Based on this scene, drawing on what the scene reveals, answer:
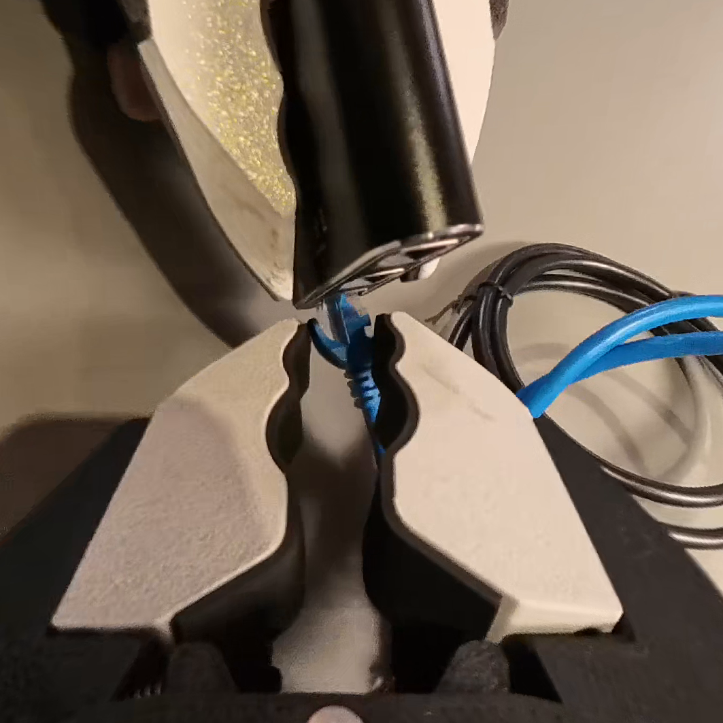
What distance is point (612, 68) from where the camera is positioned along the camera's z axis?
280 mm

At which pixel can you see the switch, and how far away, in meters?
(373, 105), 0.094 meters

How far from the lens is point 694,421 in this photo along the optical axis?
0.210 meters

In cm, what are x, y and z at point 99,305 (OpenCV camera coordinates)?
(-7.9, -1.6, 16.3)

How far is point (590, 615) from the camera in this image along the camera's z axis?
0.065m

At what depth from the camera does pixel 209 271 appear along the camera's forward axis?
0.177m

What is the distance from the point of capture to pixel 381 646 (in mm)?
150

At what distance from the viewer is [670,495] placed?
6.67 inches

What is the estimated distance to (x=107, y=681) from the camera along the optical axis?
5.7 cm

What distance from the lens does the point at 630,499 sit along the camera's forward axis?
0.263 feet
